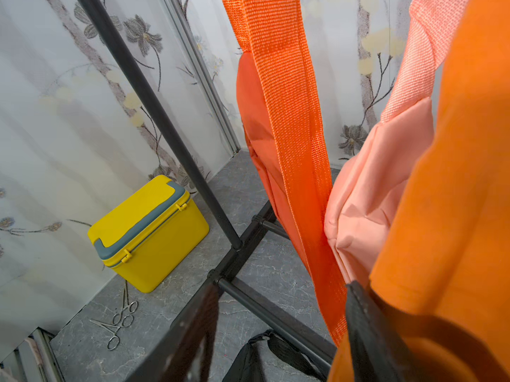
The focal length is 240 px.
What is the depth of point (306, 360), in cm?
39.7
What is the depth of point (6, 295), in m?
0.552
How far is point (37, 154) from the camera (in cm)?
55.9
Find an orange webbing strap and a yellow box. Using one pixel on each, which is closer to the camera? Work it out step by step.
Orange webbing strap: pixel (277, 34), depth ≈ 13.9 cm
Yellow box: pixel (145, 236), depth ≈ 54.0 cm
Comparison: 13.9 < 54.0
Answer: orange webbing strap
